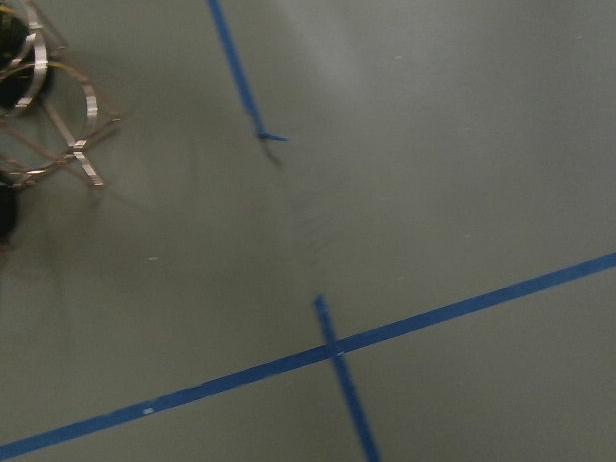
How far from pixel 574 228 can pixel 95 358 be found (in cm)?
37.9

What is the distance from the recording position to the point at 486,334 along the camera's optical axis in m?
0.339

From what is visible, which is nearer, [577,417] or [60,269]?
[577,417]

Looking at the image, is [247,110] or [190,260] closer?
[190,260]

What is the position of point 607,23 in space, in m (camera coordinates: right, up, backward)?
(0.265, 0.184, -0.407)

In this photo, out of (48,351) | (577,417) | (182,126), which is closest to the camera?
(577,417)

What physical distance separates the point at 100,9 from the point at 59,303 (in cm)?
26.9

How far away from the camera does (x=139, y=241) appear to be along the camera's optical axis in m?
0.371

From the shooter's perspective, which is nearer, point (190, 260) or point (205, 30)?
point (190, 260)

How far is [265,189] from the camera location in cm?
37.9

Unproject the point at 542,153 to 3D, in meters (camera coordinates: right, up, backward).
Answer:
(0.190, 0.063, -0.375)

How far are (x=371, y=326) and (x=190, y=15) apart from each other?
319 mm

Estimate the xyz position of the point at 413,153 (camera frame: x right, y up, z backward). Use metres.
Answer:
(0.086, 0.063, -0.380)

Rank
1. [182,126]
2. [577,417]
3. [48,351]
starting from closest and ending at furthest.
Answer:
[577,417] < [48,351] < [182,126]

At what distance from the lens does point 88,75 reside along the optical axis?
0.412 metres

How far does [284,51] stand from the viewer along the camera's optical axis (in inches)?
16.23

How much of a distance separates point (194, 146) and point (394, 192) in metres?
0.171

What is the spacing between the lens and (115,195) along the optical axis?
38.2 centimetres

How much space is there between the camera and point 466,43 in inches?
15.96

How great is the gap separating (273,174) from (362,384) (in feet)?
0.583

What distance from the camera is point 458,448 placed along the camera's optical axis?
12.57 inches

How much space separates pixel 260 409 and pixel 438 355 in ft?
0.441

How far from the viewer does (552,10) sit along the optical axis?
0.413 meters
